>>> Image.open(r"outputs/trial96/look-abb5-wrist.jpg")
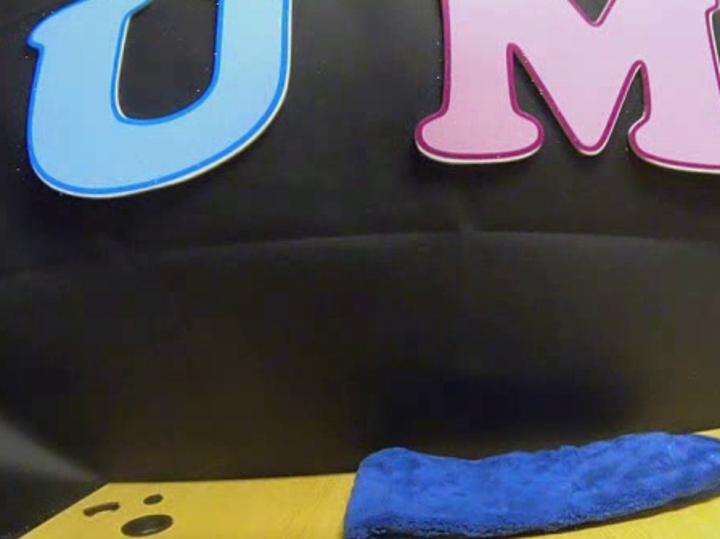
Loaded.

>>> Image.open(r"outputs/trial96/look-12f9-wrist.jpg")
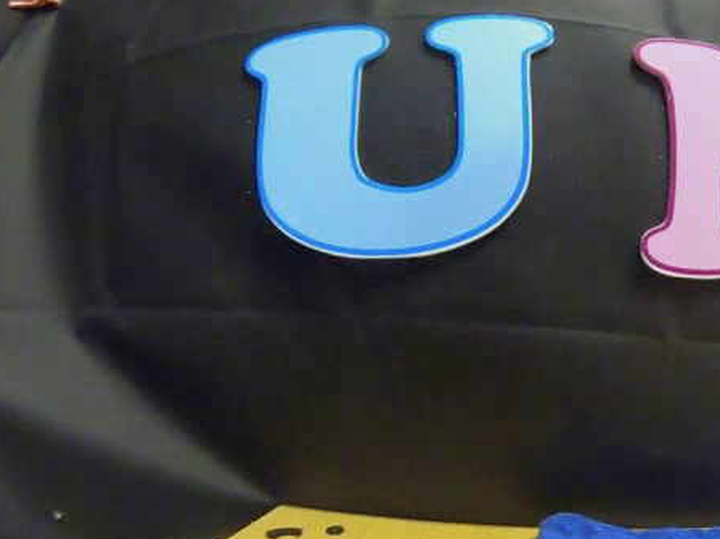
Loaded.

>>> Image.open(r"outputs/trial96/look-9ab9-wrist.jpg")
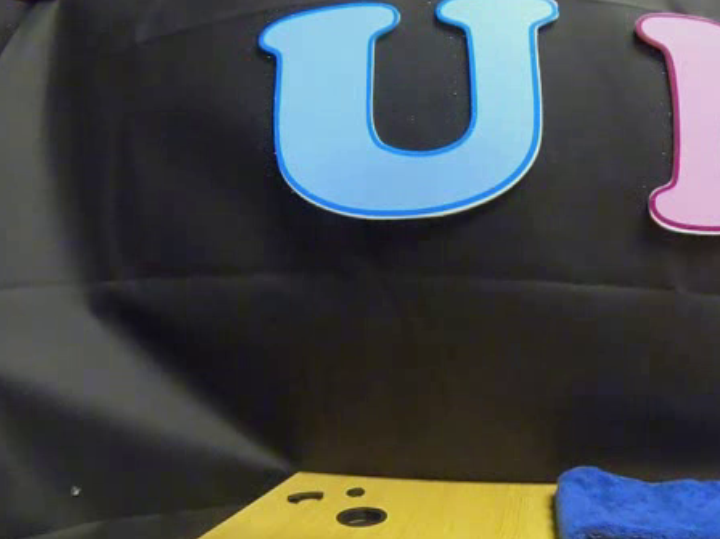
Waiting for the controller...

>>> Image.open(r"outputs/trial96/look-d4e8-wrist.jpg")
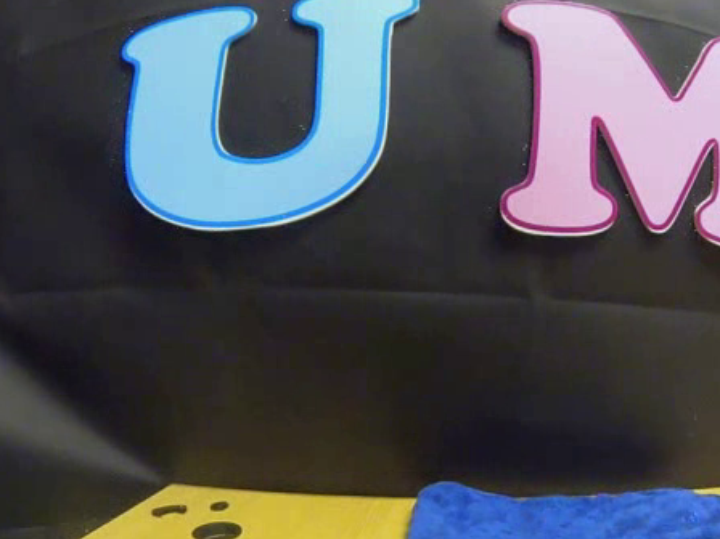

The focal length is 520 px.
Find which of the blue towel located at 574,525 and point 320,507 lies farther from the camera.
Point 320,507

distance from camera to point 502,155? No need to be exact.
49 cm

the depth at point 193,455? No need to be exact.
61 cm

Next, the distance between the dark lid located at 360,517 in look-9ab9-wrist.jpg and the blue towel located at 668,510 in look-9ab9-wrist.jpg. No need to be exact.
33 cm

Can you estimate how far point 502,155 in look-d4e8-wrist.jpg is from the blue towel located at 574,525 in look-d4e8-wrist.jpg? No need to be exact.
43 cm

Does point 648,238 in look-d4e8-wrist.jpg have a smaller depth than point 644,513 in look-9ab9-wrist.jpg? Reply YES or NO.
NO

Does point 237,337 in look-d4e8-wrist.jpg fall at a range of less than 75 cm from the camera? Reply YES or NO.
YES

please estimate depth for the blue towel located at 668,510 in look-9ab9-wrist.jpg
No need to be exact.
40 cm

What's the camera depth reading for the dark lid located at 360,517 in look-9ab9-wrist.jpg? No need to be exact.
50 cm

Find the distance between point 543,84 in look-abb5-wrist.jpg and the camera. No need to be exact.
44 cm

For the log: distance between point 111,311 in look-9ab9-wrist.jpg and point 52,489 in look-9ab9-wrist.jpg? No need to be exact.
30 cm

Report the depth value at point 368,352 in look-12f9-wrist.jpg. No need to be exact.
55 cm

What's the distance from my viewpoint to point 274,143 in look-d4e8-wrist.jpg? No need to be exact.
51 cm

